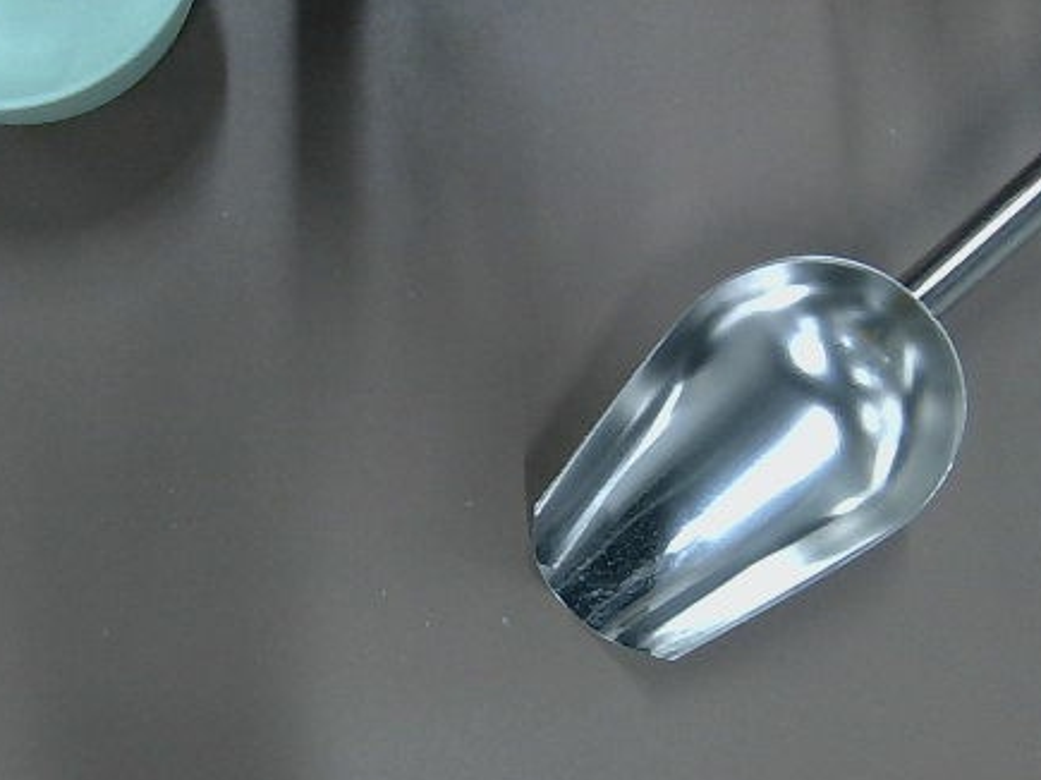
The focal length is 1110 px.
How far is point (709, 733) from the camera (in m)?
0.39
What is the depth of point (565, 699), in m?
0.39
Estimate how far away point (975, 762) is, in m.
0.39
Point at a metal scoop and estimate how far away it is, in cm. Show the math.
Position in the image: (788, 427)
Edges: (799, 258), (937, 485)
Size in the image = √((937 − 799)² + (485 − 258)²) = 266 px
Real size ≈ 8.5 cm
Distance from the camera = focal length × real size / size in the image = 1110 × 8.5 / 266 = 35.5 cm
